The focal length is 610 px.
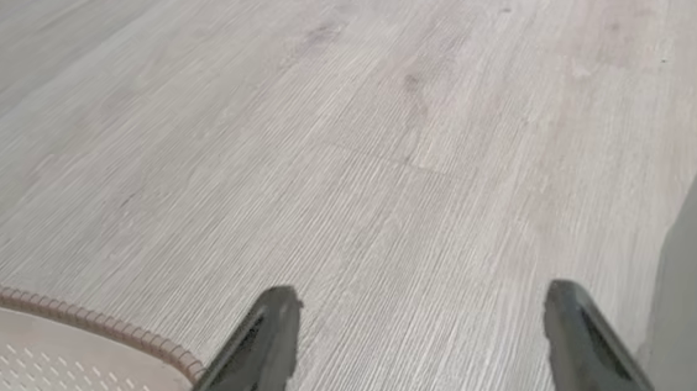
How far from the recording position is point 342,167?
0.69 m

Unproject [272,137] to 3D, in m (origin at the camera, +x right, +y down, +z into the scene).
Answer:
(-0.086, -0.066, 0.731)

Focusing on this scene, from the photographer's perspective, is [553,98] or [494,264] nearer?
[494,264]

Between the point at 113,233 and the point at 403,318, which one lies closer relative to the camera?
the point at 403,318

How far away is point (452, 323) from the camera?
1.776 feet

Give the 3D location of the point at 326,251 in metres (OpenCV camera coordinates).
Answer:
(-0.019, 0.056, 0.608)

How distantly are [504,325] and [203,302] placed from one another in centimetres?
27.1

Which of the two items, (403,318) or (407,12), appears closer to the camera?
(403,318)

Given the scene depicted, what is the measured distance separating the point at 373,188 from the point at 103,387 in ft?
1.14

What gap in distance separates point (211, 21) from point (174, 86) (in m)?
0.16

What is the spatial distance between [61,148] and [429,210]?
42.1cm

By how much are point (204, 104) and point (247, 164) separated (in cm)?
12.9

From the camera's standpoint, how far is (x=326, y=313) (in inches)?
21.85

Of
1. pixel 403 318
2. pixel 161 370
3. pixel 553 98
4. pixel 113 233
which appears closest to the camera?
pixel 161 370

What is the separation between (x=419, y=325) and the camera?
21.32 inches

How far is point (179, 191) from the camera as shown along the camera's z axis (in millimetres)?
672

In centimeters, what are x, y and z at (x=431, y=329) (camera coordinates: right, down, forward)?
(7.5, 12.0, 53.9)

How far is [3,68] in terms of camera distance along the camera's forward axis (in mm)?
847

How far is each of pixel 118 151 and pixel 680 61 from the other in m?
0.75

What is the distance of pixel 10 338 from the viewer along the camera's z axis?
39.6 cm

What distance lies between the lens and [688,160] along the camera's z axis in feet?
2.22

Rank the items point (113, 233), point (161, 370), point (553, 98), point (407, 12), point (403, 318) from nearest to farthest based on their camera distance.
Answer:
point (161, 370) → point (403, 318) → point (113, 233) → point (553, 98) → point (407, 12)

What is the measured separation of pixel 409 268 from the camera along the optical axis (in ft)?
1.93
